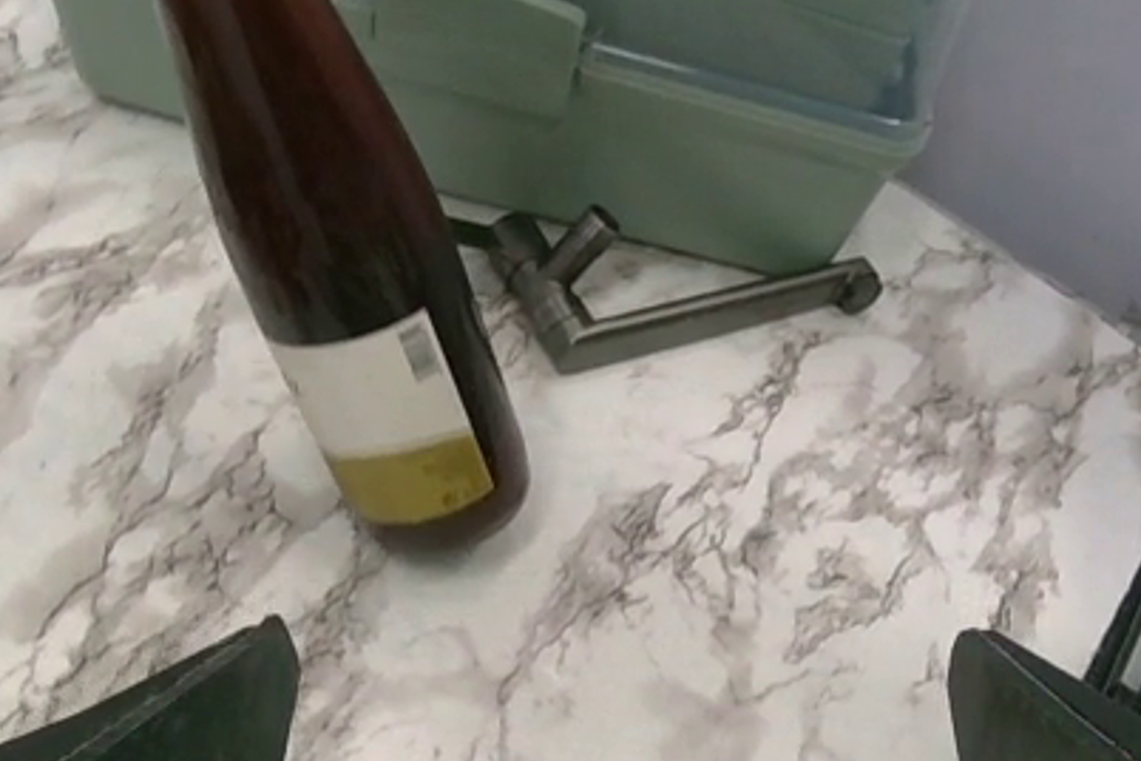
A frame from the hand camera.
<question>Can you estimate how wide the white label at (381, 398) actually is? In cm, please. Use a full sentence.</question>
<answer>Edge to edge, the white label at (381, 398) spans 5.8 centimetres.</answer>
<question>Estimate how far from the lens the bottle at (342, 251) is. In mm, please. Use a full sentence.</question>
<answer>The range from the camera to the bottle at (342, 251) is 358 millimetres.</answer>
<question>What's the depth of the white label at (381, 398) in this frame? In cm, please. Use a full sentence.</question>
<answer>The white label at (381, 398) is at a depth of 38.9 centimetres.</answer>
